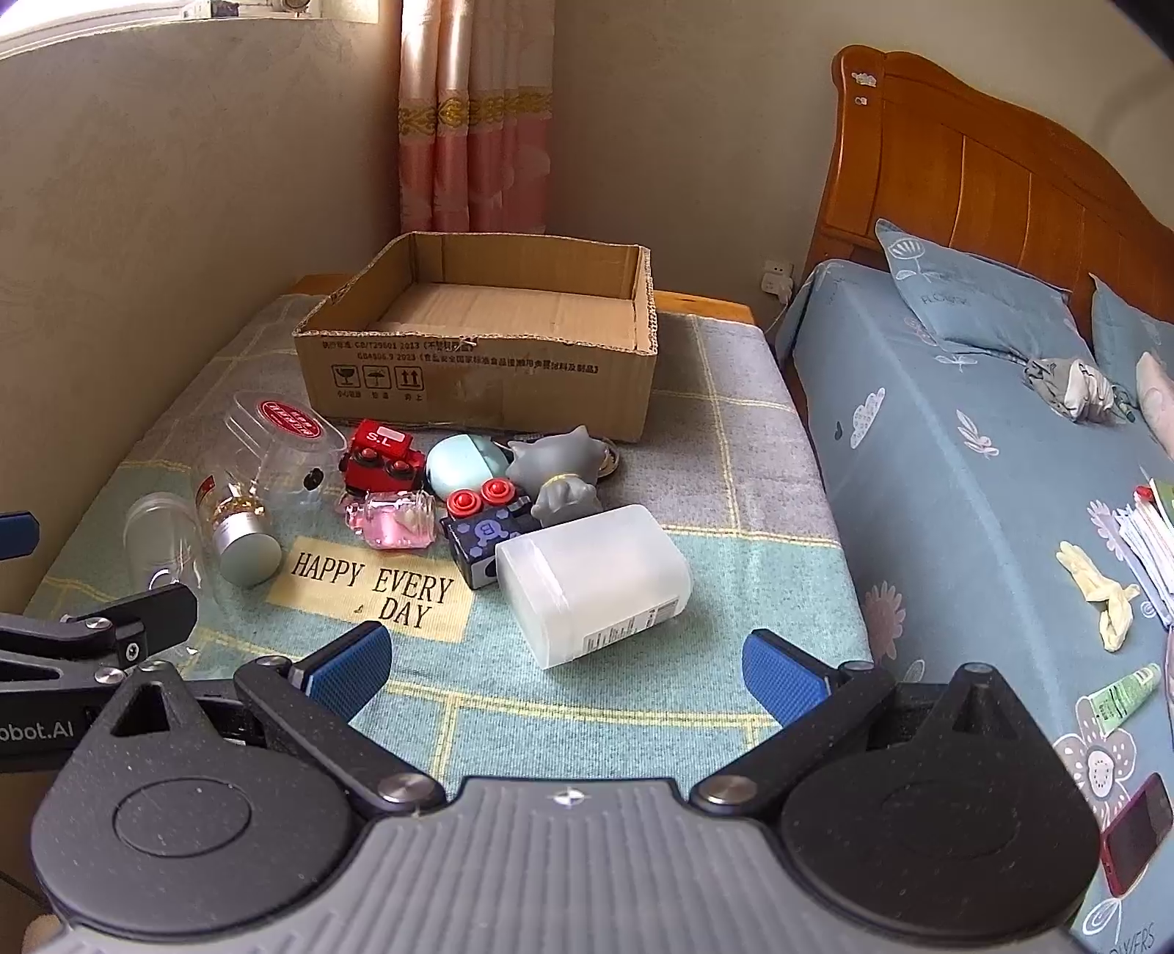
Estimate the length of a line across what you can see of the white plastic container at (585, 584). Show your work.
Actual span ~ 6.4 cm
Edge pixels: (572, 521), (620, 639)
Span in the image = sqrt((620 - 572)**2 + (639 - 521)**2) = 127 px
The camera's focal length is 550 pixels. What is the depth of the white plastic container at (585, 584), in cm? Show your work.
Distance = focal length * actual span / span in the image = 550 * 6.4 / 127 = 27.7 cm
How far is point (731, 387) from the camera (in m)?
0.459
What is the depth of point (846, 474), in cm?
92.1
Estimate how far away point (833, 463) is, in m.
0.983
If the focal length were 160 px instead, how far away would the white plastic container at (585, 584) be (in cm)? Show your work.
Distance = focal length * actual span / span in the image = 160 * 6.4 / 127 = 8.1 cm
